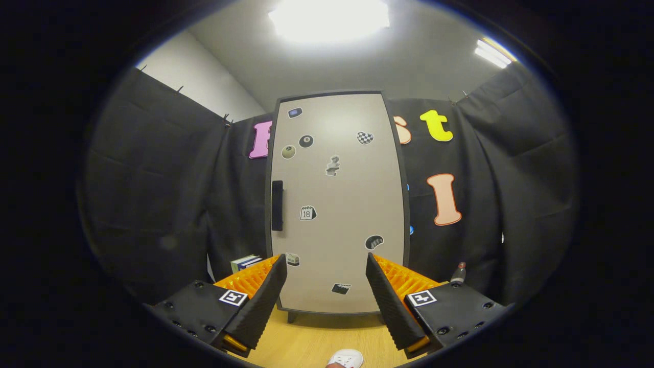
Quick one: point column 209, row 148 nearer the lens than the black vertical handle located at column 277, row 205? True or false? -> False
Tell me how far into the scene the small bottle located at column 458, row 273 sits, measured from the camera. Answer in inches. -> I'd estimate 18.5 in.
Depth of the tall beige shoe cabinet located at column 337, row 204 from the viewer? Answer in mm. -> Maybe 421 mm.
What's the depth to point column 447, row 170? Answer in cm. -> It's roughly 77.5 cm from the lens.
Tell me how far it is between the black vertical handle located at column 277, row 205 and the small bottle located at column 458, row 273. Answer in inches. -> Roughly 30.6 in.
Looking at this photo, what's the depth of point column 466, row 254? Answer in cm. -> That's 61.7 cm.
